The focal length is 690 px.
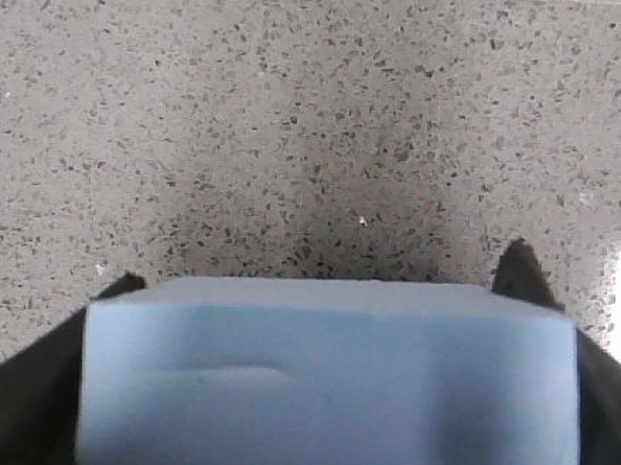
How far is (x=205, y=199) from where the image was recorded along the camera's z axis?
0.775 ft

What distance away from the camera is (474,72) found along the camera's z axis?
0.217m

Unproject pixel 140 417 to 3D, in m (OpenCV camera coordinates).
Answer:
(-0.020, 0.021, 0.084)

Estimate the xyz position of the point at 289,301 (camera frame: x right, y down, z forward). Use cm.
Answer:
(-0.3, 0.9, 8.8)

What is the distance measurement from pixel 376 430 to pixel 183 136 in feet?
0.576

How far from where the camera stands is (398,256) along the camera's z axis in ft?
0.714

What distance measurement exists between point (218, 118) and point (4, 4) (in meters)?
0.101

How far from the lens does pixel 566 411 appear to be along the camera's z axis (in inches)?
3.27

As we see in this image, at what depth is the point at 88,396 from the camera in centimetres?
8.4

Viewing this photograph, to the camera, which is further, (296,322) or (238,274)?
(238,274)

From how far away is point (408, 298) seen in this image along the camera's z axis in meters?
0.101

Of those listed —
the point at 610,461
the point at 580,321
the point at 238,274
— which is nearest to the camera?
the point at 610,461

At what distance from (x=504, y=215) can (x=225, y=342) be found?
0.145m

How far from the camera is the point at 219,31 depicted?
24.2cm

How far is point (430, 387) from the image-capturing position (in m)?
0.083

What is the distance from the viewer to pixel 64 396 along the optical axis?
3.37 inches

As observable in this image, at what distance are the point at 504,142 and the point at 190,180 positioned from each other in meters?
0.105

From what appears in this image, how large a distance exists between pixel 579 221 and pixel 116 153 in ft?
0.512

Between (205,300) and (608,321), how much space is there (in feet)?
0.497

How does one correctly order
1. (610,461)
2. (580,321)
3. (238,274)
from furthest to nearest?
(238,274), (580,321), (610,461)

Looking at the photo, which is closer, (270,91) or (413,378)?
(413,378)

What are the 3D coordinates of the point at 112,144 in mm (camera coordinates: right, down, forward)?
(-70, -31, 248)

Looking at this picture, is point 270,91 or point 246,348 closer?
point 246,348
